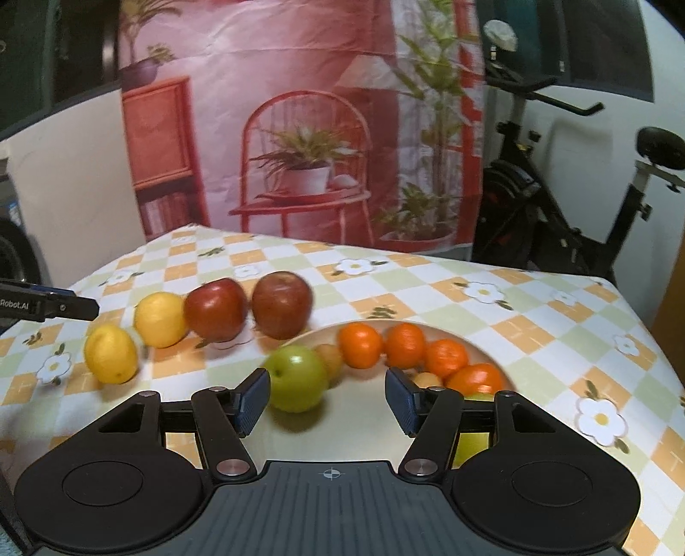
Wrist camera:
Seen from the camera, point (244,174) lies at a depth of 87 centimeters.
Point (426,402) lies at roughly 10 centimeters from the camera.
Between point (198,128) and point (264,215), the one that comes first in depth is point (198,128).
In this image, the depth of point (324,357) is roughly 24 centimeters.
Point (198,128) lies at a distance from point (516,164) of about 115 centimeters.
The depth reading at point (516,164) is 103 centimeters.
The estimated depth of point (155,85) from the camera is 64 centimeters.
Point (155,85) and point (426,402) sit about 97 centimeters from each other.
